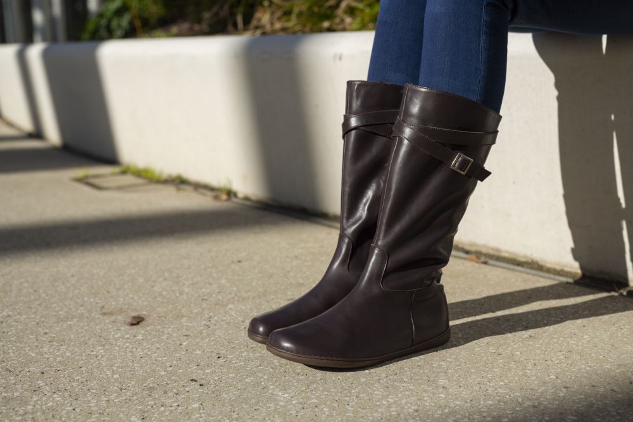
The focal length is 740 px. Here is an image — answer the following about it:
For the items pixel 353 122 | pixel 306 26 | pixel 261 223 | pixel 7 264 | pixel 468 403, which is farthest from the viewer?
pixel 306 26

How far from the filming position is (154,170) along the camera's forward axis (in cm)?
387

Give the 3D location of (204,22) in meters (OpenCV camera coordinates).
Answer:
(-0.94, -1.58, 6.18)

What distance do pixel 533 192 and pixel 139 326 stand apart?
110 cm

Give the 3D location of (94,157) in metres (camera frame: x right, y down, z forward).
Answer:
(-1.38, -0.33, 4.59)

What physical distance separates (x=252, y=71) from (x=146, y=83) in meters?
0.96

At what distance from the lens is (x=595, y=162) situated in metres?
1.85

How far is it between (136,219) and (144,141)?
120 cm

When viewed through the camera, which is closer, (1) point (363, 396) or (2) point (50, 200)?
(1) point (363, 396)

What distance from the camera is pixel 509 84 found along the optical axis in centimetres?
202

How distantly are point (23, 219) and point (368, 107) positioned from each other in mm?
1869

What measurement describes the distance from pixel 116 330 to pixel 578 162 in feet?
3.96

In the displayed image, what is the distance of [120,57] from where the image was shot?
405 cm

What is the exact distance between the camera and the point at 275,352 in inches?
54.8

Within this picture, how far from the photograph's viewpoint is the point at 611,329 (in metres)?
1.58

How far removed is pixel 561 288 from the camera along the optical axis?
1.88 metres

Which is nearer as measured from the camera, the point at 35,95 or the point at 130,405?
the point at 130,405

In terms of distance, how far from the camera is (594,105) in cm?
183

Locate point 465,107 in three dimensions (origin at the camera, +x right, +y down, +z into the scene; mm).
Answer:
(269, -186, 1336)

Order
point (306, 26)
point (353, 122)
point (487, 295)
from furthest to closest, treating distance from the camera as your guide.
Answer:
1. point (306, 26)
2. point (487, 295)
3. point (353, 122)

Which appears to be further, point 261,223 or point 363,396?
point 261,223

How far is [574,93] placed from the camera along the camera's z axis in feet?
6.11

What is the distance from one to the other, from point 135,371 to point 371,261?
500 millimetres
